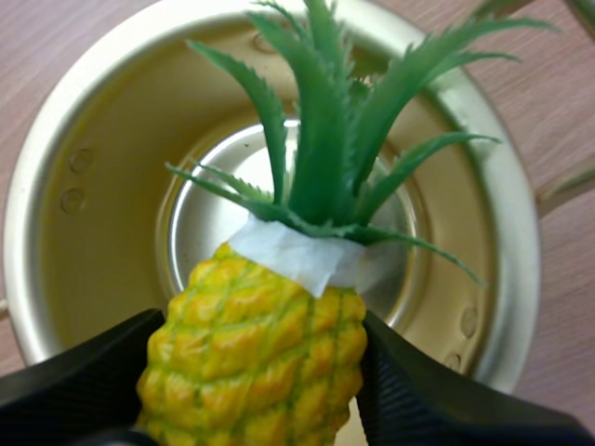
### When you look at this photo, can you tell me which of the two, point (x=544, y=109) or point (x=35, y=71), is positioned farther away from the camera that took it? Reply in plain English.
Point (x=35, y=71).

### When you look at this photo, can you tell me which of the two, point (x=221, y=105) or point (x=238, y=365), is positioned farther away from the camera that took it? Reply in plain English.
Point (x=221, y=105).

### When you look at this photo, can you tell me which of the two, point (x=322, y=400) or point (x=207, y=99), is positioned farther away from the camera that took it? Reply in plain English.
Point (x=207, y=99).

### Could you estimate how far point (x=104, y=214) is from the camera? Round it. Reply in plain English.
Close to 15 cm.

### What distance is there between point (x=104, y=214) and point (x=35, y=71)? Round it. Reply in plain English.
Just about 12 cm.

